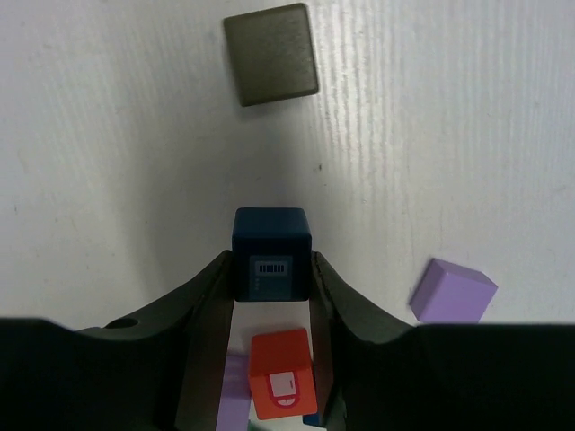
From the viewpoint of this photo, the spot at <259, 174> is 0.162 metres away.
Relative to the camera, the spot at <320, 318> sits at a depth of 0.101 metres.
Looking at the spot at <552, 267> and the spot at <471, 81>, what sits nearer the lens is the spot at <471, 81>.
From the camera's viewpoint, the farther of the spot at <357, 48> and the spot at <332, 388> is the spot at <357, 48>.
The image puts the spot at <156, 391> at a depth of 0.061 metres.
The 3D distance between the spot at <320, 318> and the spot at <259, 174> comes to 0.081 metres.
The straight-line distance between the spot at <552, 267> and the spot at <357, 48> is 0.148 metres.
